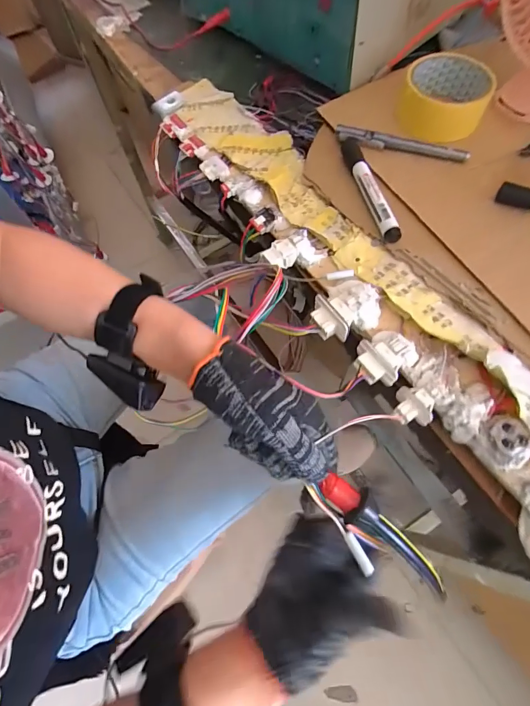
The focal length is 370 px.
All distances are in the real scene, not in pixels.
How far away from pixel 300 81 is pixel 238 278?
1.035 ft

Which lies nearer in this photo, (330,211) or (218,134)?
(330,211)

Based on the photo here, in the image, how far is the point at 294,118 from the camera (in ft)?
1.563

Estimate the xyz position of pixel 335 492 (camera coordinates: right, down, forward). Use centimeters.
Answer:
(5.3, 10.4, 27.8)

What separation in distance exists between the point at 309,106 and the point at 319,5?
96 millimetres

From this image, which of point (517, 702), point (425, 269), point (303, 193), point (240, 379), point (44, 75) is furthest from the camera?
point (44, 75)

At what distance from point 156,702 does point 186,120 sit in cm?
58.5

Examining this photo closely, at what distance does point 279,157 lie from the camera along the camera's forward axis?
0.419 m

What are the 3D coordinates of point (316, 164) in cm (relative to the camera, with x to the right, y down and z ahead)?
(5.7, -20.9, 41.4)

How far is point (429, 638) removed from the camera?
0.868 m

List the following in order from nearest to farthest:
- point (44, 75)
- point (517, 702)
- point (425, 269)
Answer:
1. point (425, 269)
2. point (517, 702)
3. point (44, 75)

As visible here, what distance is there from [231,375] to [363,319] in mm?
138

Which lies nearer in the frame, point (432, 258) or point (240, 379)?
point (240, 379)

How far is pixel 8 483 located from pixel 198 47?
607mm

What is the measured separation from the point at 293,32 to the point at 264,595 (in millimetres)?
634

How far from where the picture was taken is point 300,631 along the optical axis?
27.1 centimetres

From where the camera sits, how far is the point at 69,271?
11.50 inches

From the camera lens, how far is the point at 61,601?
0.274 m

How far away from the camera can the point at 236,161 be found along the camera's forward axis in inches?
16.91

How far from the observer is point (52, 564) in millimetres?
276

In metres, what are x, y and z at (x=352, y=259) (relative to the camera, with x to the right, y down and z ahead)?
(0.085, -0.090, 0.361)

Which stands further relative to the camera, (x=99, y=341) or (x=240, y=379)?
(x=99, y=341)

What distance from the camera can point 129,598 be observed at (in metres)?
0.434
